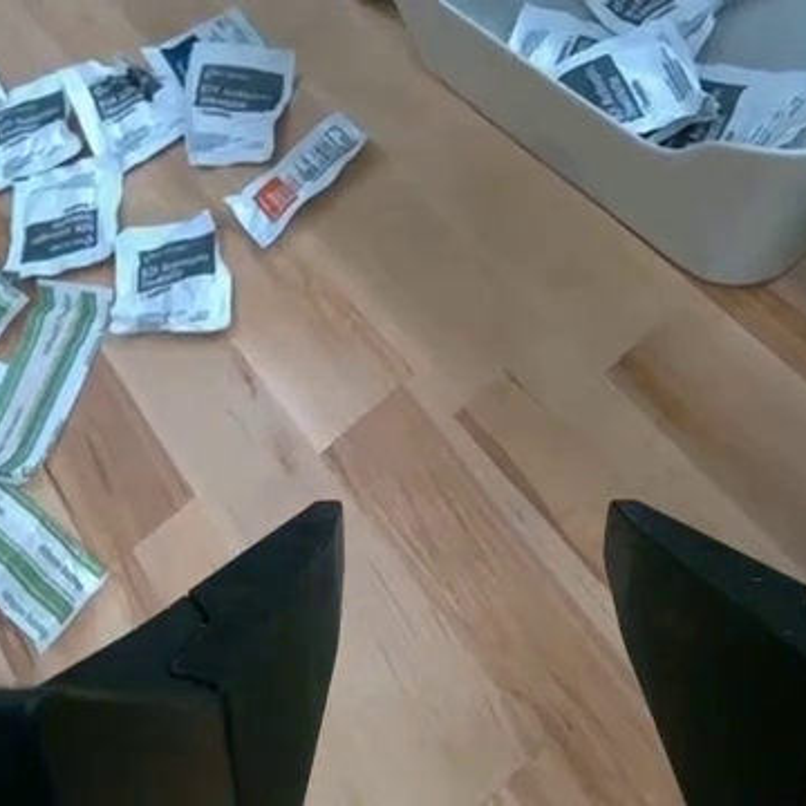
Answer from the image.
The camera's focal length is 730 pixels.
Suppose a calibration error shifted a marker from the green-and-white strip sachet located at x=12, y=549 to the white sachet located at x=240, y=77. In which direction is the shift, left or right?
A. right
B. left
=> A
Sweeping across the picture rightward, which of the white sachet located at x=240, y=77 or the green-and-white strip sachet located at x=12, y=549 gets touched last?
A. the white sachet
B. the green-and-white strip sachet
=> A
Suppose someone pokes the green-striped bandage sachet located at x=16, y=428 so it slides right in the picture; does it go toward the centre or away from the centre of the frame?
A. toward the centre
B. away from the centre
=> A
